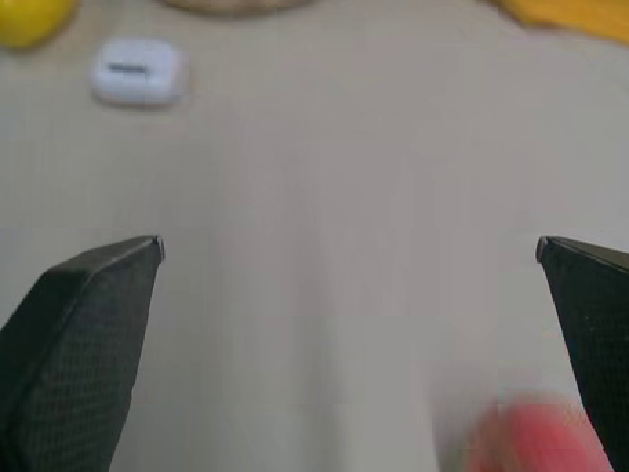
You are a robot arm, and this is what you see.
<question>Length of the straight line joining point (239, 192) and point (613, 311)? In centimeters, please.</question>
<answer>Around 22.6 centimeters.</answer>
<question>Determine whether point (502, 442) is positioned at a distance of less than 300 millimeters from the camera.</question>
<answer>Yes.</answer>
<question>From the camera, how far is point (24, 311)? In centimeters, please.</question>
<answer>It's 6.7 centimeters away.</answer>
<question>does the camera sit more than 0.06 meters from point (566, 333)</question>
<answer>Yes.</answer>
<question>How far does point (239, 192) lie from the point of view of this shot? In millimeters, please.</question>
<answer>Point (239, 192) sits about 287 millimeters away.</answer>
